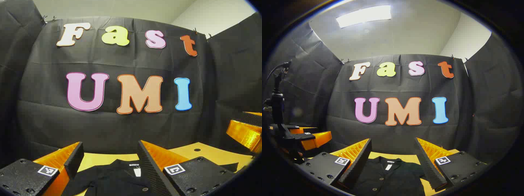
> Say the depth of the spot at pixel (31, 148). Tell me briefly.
57.2 cm or so.
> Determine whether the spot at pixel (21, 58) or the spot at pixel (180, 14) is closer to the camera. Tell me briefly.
The spot at pixel (21, 58) is nearer the lens.
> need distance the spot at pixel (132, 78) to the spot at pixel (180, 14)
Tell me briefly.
They're about 220.0 cm apart.
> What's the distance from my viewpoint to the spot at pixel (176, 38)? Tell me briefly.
About 90.6 cm.
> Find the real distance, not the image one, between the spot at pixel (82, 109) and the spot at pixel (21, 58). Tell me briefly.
approx 68.4 cm
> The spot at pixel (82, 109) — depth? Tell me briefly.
It's 70.6 cm away.
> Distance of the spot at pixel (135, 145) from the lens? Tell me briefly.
It's roughly 75.7 cm from the lens.
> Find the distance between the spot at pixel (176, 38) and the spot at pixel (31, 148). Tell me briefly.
They're about 168.5 cm apart.
